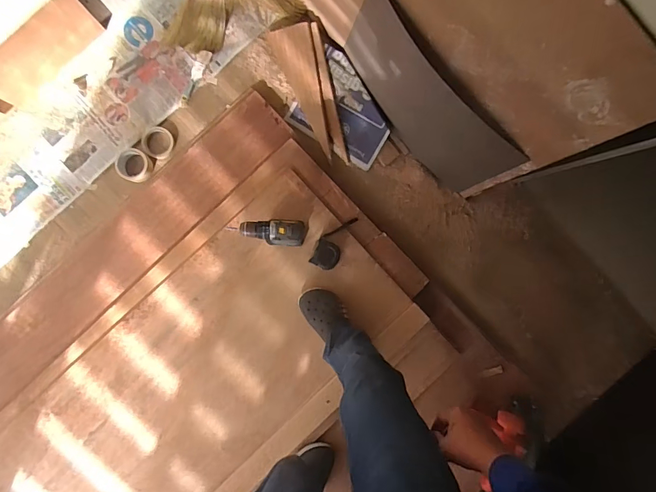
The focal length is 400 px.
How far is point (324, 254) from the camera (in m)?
1.193
